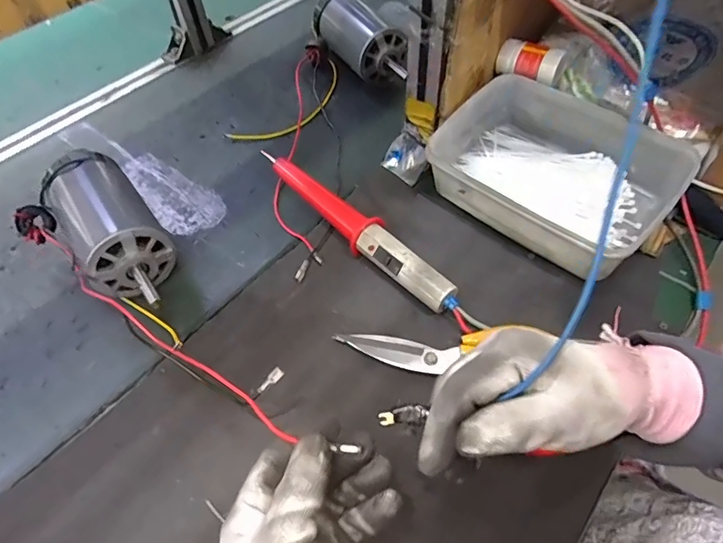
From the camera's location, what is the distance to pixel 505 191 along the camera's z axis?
511 millimetres

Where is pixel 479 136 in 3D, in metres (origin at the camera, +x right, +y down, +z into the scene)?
(0.141, -0.160, 0.564)

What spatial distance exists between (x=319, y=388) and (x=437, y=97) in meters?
0.316

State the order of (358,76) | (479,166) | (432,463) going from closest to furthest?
(432,463)
(479,166)
(358,76)

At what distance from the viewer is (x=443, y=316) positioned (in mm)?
436

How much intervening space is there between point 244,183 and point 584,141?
0.393 meters

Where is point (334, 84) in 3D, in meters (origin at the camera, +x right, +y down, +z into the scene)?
(-0.040, -0.275, 0.696)

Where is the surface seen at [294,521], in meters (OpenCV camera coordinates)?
(-0.033, 0.122, 0.230)

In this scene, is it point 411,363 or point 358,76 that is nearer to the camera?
point 411,363

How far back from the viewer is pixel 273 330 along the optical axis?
43.5cm

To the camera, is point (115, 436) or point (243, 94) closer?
point (115, 436)

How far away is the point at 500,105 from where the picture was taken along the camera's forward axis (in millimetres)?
553

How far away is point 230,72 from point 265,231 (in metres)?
0.354

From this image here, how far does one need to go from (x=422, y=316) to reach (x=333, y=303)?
0.085 metres

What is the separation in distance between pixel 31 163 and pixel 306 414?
1.647 ft

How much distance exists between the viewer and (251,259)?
1.631ft

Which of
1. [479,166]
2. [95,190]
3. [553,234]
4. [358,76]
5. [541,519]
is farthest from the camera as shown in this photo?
[358,76]

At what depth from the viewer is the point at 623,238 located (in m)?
0.455

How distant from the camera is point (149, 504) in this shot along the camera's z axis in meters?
0.355

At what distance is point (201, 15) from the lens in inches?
28.72

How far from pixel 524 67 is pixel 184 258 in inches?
17.56

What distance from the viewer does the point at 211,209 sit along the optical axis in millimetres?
551

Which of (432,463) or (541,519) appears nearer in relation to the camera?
(432,463)
